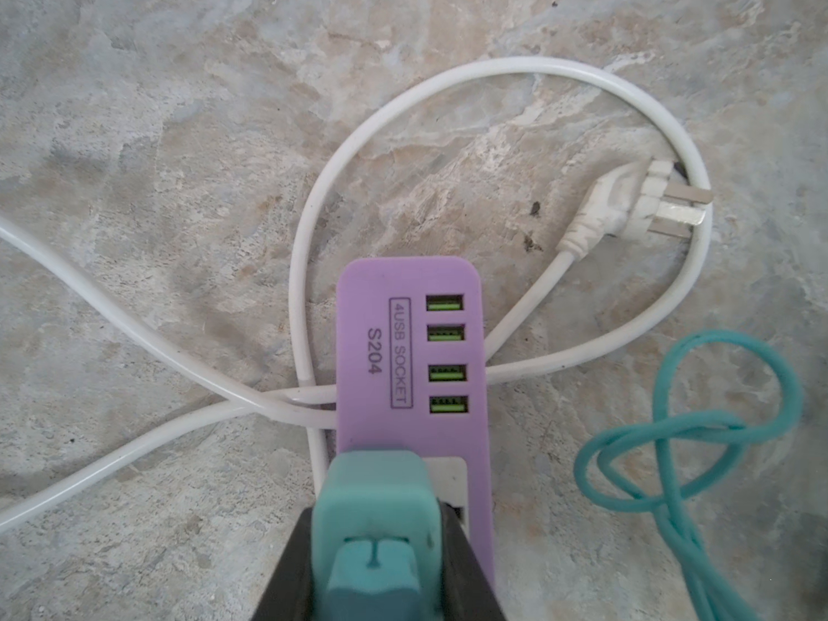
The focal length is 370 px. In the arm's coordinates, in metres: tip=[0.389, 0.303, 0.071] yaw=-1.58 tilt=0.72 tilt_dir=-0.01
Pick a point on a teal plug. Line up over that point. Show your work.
Teal plug: pixel (375, 513)
Where the gripper would land: (378, 532)
Gap right in the image ≈ -0.001 m
Gap up in the image ≈ 0.009 m
Image right, in the arm's axes = (cos(yaw), sin(yaw)) = (cos(-1.58), sin(-1.58)) = (-0.009, -1.000)
Image up, in the arm's axes = (-sin(yaw), cos(yaw)) = (1.000, -0.009)
Move = gap right × image right + gap up × image up = -0.001 × (-0.009, -1.000) + 0.009 × (1.000, -0.009) = (0.009, 0.001) m
New position = tip + move = (0.389, 0.303) + (0.009, 0.001) = (0.398, 0.304) m
Length of the move = √(0.009² + 0.001²) = 0.009 m
Lined up to begin with (within 0.02 m)? 0.009 < 0.02, so yes
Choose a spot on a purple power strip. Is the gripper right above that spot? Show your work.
Purple power strip: pixel (405, 352)
Where the gripper would land: (378, 532)
Gap right in the image ≈ 0.009 m
Gap up in the image ≈ 0.046 m
Image right, in the arm's axes = (cos(yaw), sin(yaw)) = (cos(-1.58), sin(-1.58)) = (-0.009, -1.000)
Image up, in the arm's axes = (-sin(yaw), cos(yaw)) = (1.000, -0.009)
Move = gap right × image right + gap up × image up = 0.009 × (-0.009, -1.000) + 0.046 × (1.000, -0.009) = (0.046, -0.009) m
New position = tip + move = (0.389, 0.303) + (0.046, -0.009) = (0.435, 0.294) m
Length of the move = √(0.046² + (-0.009)²) = 0.047 m
Lined up (within 0.02 m)? 0.047 ≥ 0.02, so no
